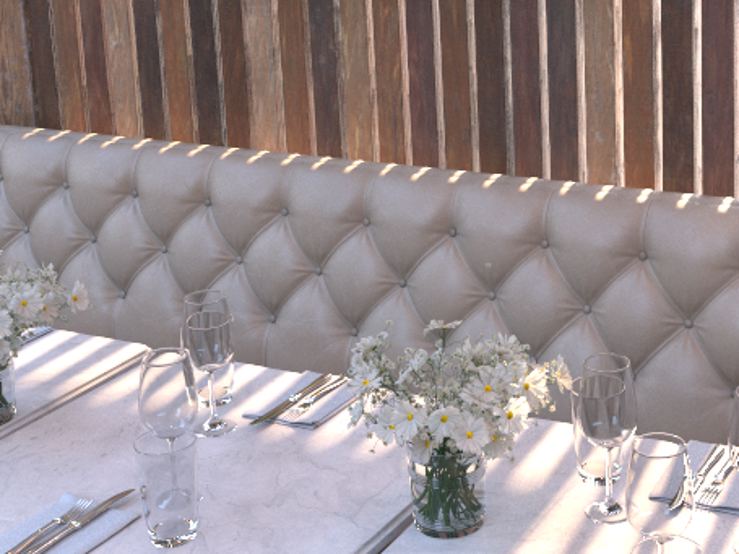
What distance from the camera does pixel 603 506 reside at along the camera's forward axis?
2230 mm

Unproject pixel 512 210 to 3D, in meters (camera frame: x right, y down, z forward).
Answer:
(0.33, -0.15, 3.29)

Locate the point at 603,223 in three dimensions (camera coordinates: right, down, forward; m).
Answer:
(0.52, -0.12, 3.16)

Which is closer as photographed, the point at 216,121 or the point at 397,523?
the point at 397,523

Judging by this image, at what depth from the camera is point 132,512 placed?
2.35 m

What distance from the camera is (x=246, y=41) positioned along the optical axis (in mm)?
3813

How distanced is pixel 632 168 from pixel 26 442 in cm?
148

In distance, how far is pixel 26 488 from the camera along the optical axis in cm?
247

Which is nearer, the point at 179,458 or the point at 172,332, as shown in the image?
the point at 179,458

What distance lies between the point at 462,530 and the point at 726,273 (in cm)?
111

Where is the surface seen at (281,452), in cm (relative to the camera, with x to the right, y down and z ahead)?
(-14, 29, 252)

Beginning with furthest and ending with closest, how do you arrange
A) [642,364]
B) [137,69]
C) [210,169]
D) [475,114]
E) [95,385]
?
[137,69]
[210,169]
[475,114]
[642,364]
[95,385]

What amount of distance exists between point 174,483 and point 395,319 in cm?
130

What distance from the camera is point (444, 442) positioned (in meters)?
2.21

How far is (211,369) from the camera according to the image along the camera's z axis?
2.57 m

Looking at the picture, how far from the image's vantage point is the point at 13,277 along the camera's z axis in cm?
270

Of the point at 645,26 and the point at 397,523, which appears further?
the point at 645,26

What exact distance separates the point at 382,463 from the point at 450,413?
452mm

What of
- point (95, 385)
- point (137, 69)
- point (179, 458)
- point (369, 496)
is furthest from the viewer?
point (137, 69)

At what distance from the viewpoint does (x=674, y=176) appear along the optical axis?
3.26 meters

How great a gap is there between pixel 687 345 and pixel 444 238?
65cm

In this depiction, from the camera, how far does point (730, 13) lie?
10.1 ft

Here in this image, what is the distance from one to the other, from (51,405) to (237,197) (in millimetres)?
1000
